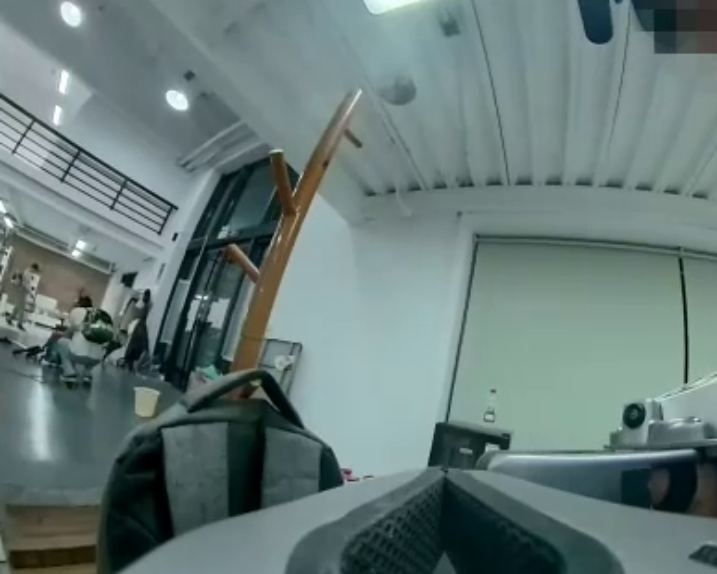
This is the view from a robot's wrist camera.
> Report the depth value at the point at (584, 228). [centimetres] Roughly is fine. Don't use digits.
One hundred seventy-two centimetres.
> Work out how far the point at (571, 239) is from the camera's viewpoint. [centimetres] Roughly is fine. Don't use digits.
One hundred eighty-five centimetres.
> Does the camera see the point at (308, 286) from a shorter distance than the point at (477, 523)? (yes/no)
No.
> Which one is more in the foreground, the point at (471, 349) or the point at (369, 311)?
The point at (471, 349).
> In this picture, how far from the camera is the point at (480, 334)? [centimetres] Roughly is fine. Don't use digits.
One hundred ninety-seven centimetres.
